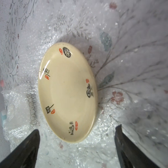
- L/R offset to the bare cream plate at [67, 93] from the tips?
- For the bare cream plate at [67, 93]: 1.9 centimeters left.
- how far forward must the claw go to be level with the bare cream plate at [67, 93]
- 8.2 centimeters more.
